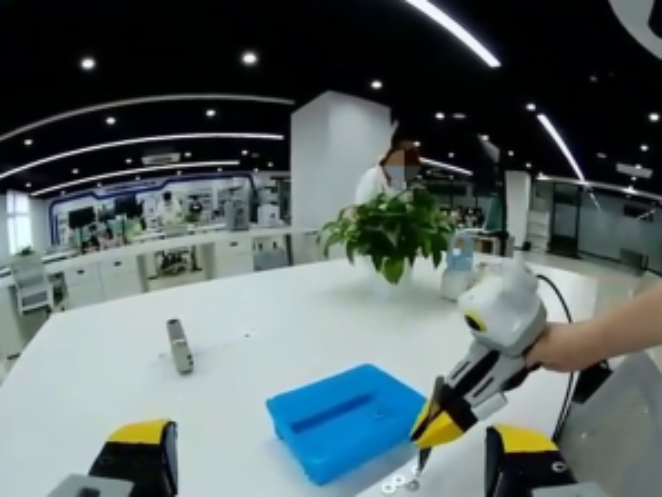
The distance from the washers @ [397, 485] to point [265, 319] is 0.529 metres.
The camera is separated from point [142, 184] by 4.709 metres.
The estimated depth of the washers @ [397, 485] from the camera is 0.216 metres.
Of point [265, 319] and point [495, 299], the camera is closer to point [495, 299].
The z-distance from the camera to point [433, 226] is 0.751 metres.
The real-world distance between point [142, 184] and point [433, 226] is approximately 5.791 metres.
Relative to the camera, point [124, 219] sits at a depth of 4.076 metres.
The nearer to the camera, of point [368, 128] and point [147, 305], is point [147, 305].
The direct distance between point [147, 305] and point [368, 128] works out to 3.139 metres.
